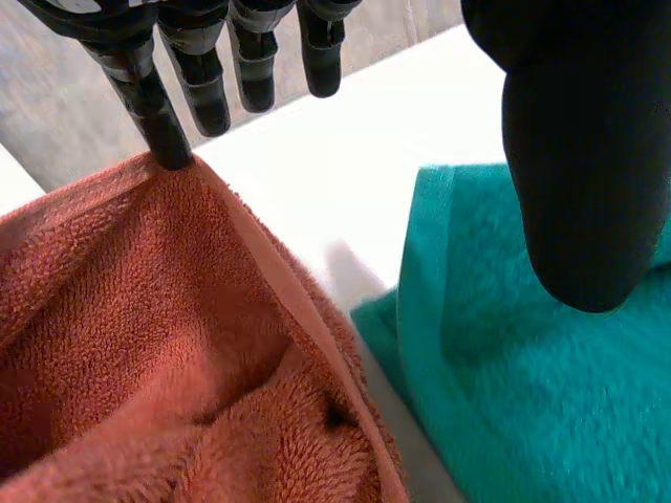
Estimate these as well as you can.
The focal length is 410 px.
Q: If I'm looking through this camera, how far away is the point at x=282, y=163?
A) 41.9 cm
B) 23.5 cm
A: A
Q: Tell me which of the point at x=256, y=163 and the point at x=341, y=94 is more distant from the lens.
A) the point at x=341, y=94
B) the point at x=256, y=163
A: A
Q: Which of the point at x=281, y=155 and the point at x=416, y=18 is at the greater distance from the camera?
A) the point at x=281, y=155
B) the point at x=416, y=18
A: B
